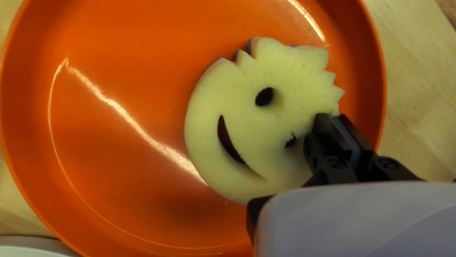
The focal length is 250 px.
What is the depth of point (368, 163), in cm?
11.8
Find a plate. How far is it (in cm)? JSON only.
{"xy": [106, 59], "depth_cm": 16.7}
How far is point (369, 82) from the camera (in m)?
0.180
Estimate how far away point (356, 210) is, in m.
0.071
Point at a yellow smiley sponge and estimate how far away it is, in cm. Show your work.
Pixel: (260, 96)
Edge pixels: (224, 196), (291, 46)
Size in pixels = √((291 − 224)² + (196 − 46)²) = 164 px
Actual size ≈ 10.3 cm
Distance = focal length × actual size ÷ size in pixels = 250 × 10.3 ÷ 164 = 15.7 cm
